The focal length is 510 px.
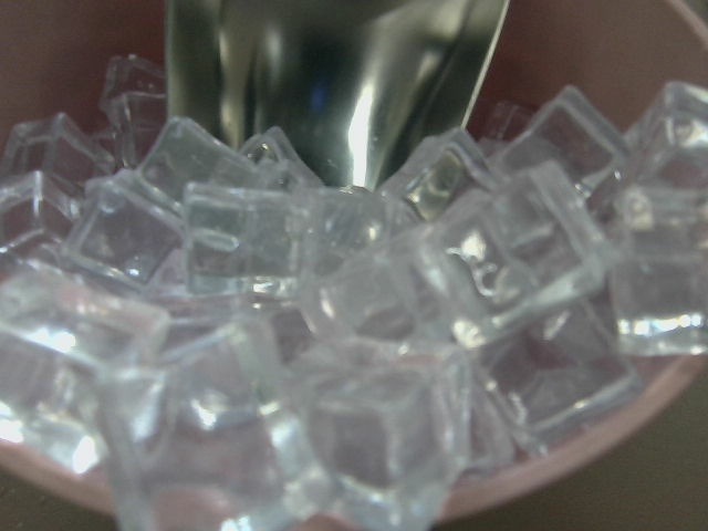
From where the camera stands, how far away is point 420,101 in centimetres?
12.3

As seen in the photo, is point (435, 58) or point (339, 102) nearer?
point (339, 102)

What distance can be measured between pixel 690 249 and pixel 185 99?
142 mm

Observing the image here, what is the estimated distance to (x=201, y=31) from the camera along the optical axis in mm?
157

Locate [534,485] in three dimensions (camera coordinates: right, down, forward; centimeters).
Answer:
(3.8, 4.6, 10.9)

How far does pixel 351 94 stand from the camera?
0.126 meters

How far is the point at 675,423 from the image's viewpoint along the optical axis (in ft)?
0.635

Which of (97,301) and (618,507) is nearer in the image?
(97,301)

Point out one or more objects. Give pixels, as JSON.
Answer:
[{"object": "ice", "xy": [332, 331]}]

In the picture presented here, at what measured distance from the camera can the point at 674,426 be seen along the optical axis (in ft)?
0.633

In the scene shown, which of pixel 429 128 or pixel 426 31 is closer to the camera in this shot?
pixel 429 128

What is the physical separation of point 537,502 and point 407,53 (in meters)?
0.158

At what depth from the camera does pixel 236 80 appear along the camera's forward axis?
16.2 centimetres

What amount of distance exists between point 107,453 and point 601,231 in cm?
9.7

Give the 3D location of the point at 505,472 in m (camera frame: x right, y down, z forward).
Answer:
(0.028, 0.038, 0.096)

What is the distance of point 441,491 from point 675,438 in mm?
154

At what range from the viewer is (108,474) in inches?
2.74

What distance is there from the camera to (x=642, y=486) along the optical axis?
18.4 cm
